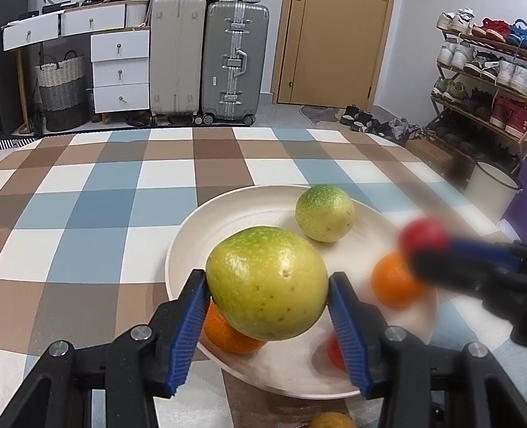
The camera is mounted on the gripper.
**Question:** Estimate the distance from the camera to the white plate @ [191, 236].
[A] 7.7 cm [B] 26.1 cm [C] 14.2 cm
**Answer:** B

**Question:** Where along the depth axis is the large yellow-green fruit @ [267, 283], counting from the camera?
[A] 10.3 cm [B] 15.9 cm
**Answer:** A

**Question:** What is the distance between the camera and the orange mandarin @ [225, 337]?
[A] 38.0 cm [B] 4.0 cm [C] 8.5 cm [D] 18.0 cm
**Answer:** D

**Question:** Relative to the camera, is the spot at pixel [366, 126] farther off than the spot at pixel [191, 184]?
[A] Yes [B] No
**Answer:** A

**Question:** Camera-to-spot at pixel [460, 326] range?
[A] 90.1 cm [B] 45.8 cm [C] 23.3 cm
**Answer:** C

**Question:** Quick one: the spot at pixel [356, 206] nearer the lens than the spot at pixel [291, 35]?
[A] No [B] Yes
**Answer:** B

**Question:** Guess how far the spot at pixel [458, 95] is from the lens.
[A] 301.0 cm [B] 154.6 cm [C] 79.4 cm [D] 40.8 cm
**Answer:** B

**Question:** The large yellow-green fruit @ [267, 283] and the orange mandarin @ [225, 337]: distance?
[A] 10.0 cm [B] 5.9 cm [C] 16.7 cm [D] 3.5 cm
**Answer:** A

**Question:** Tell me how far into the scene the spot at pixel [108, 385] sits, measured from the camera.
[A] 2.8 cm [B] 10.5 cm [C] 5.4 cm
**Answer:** C

